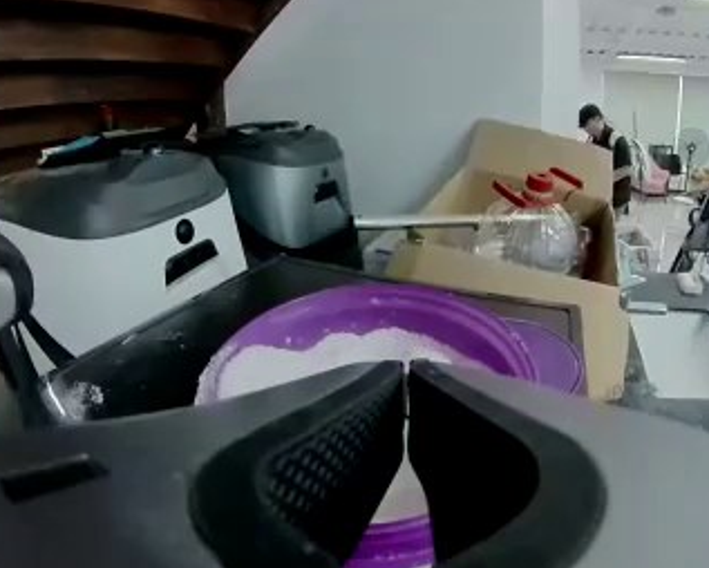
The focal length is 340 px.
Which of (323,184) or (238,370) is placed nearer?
(238,370)

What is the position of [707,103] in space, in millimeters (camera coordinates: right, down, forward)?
(5037, -2274, 2780)

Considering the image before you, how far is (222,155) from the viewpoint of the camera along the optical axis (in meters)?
1.12

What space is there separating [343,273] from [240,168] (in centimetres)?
70.4

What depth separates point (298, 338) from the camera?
22.8cm

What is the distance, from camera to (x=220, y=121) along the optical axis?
71.60 inches

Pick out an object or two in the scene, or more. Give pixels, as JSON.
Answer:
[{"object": "thin white scoop handle", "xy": [408, 403]}]

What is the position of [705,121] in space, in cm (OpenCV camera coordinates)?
(504.6, -203.8, 291.7)

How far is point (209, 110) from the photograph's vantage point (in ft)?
6.05

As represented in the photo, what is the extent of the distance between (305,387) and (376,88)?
151.0cm

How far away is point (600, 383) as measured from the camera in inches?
22.11

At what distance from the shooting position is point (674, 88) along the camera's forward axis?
3.13 meters

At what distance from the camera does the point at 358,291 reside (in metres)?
0.24

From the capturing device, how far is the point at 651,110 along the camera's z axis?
3487 millimetres

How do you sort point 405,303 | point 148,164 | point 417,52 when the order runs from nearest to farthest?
point 405,303
point 148,164
point 417,52

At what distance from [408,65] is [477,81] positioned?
1.012 feet

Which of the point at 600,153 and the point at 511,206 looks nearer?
the point at 511,206

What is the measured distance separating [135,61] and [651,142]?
632.4cm
